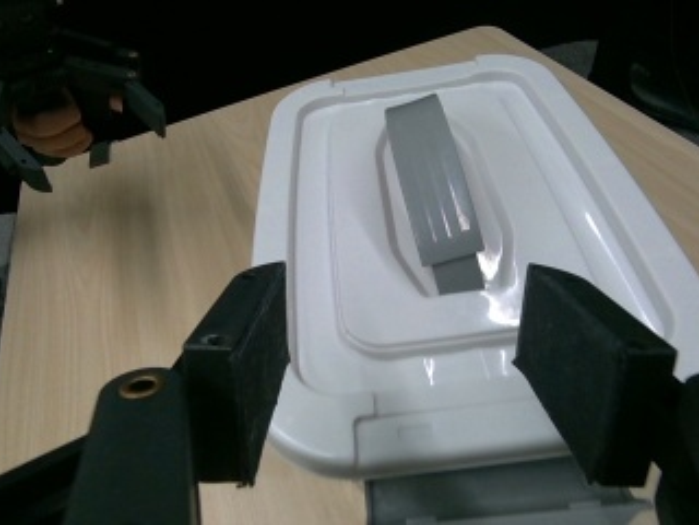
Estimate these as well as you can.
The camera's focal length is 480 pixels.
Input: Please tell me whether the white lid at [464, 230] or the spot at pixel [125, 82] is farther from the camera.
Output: the spot at pixel [125, 82]
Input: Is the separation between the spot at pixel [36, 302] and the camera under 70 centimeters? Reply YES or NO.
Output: YES
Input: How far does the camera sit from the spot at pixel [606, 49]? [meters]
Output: about 1.456 meters
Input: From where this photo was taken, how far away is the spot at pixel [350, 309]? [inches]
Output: about 7.3 inches
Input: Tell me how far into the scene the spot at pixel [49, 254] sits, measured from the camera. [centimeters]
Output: about 43.6 centimeters
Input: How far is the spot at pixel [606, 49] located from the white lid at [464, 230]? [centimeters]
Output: about 162.1 centimeters
